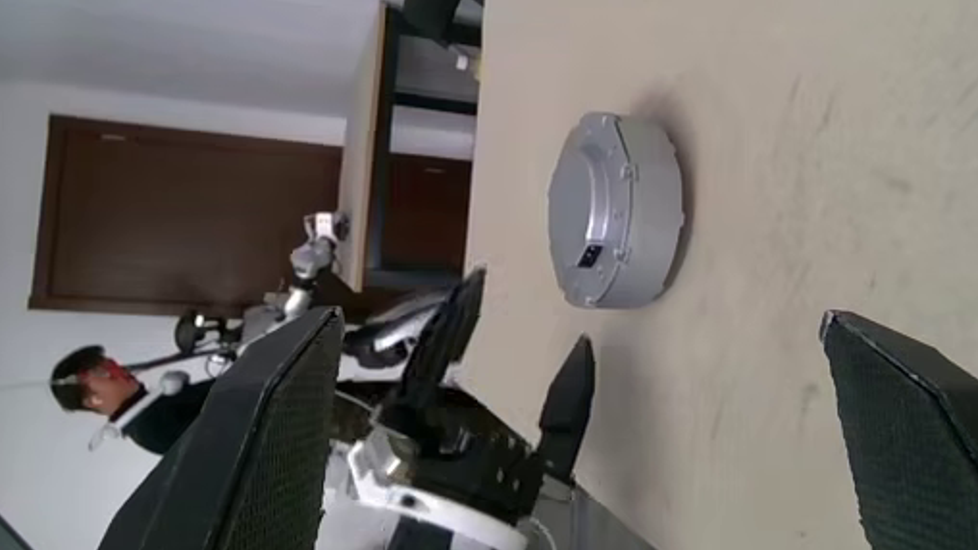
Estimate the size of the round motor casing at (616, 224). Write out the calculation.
Actual size ≈ 8.1 cm
Opposite edges: (616, 116), (616, 306)
Apparent size = 306 − 116 = 190 px
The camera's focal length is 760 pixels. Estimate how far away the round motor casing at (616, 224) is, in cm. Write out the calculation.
Depth = focal length × actual size / apparent size = 760 × 8.1 / 190 = 32.4 cm
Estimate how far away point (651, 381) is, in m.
0.337
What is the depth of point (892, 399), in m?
0.086
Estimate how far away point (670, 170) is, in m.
0.319
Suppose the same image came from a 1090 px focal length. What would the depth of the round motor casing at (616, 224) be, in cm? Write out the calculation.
Depth = focal length × actual size / apparent size = 1090 × 8.1 / 190 = 46.5 cm
